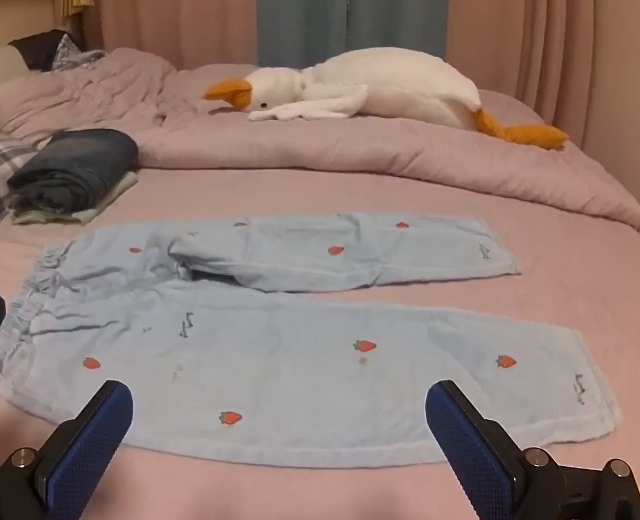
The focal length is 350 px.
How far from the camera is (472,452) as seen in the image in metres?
0.078

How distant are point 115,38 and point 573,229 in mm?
1643

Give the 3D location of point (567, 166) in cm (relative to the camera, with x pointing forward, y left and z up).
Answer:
(58.9, -52.9, 20.2)

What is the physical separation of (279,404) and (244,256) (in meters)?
0.167

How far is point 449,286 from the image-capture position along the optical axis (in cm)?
37.7

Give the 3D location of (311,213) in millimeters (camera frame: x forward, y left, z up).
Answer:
(496, 12, 65)

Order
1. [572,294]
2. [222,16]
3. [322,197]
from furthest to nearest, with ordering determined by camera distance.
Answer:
[222,16], [322,197], [572,294]

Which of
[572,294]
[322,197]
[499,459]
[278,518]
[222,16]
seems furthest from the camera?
[222,16]

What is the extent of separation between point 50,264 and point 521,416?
54.6cm

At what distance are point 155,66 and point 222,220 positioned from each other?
923 millimetres

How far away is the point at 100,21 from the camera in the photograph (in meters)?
1.007

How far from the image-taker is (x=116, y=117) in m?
0.728

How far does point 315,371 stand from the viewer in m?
0.282

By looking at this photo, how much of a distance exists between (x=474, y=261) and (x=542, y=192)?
11.91 inches

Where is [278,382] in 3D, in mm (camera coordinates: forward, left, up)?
(270, 33, -99)

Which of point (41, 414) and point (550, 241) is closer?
point (41, 414)

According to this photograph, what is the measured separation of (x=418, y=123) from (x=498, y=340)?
505 mm

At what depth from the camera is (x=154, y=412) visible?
0.234 meters

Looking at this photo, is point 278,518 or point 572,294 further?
point 572,294

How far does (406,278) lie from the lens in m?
0.381

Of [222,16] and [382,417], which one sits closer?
[382,417]

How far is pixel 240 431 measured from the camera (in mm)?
231

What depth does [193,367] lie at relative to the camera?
0.275m
